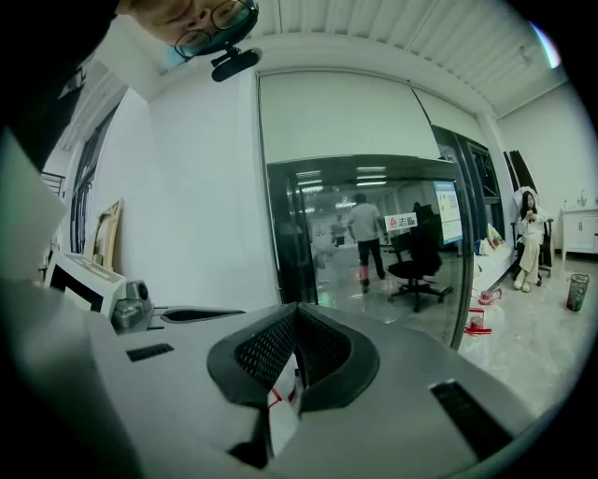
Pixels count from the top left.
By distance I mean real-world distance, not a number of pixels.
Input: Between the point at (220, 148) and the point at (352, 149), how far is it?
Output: 37.9 inches
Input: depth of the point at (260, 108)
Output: 37.3 inches
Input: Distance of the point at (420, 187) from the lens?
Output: 7.3 inches
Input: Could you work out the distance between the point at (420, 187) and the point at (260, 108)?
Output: 55.0 inches
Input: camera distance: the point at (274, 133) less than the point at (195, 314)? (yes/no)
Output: No
